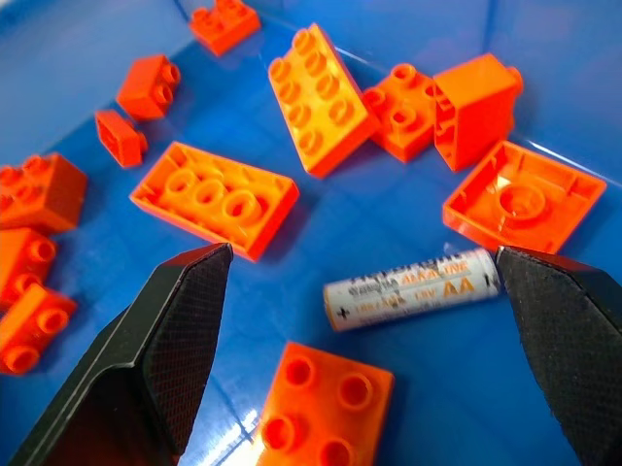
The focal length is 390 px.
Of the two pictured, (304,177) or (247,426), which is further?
(304,177)

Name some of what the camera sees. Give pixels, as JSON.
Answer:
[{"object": "blue bin", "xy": [87, 38]}]

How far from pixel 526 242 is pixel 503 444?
5.4cm

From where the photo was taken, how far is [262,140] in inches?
6.60

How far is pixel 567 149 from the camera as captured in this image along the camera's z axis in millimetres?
117

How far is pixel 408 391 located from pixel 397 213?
5.7 cm

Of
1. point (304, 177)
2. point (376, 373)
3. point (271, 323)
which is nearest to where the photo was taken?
point (376, 373)

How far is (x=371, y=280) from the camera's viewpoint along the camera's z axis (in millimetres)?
112

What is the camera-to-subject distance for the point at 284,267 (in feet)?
0.43

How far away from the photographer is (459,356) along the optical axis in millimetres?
103

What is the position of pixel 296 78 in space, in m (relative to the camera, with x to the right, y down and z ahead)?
(-0.005, -0.065, 0.160)

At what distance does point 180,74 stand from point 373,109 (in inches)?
5.00

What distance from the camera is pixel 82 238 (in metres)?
0.17

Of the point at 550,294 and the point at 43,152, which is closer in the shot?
the point at 550,294

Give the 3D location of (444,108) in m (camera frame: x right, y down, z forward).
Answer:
(0.042, -0.039, 0.118)

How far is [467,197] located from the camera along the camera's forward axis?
0.12 meters

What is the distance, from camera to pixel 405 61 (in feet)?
0.48

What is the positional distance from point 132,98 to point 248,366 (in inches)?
5.83
